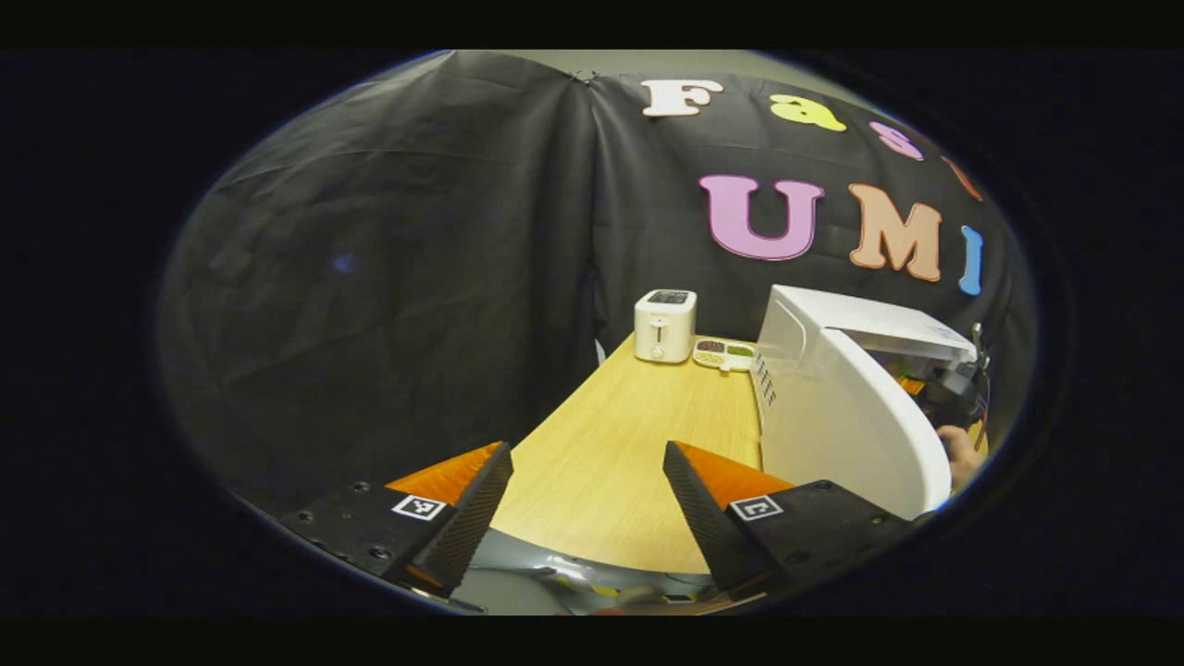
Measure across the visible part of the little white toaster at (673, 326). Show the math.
Physical span: about 12.8 cm
Opposite edges: (635, 326), (694, 326)
Apparent span = 694 - 635 = 59 px
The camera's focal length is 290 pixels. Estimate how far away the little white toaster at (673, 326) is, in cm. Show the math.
Depth = focal length * physical span / apparent span = 290 * 12.8 / 59 = 62.9 cm
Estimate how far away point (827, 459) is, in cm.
17.4
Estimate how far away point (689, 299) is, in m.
0.66
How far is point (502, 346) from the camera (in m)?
0.58
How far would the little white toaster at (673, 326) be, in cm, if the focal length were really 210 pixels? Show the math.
Depth = focal length * physical span / apparent span = 210 * 12.8 / 59 = 45.6 cm
